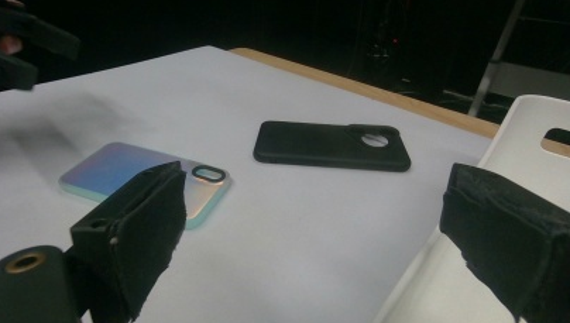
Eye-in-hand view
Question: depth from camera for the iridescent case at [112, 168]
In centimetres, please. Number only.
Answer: 29.6

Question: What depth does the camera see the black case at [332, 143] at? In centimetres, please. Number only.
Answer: 33.8

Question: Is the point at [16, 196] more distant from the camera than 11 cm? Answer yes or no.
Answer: Yes.

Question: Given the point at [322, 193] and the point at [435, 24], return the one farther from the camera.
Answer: point at [435, 24]

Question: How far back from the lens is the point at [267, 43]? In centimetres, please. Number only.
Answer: 163.8

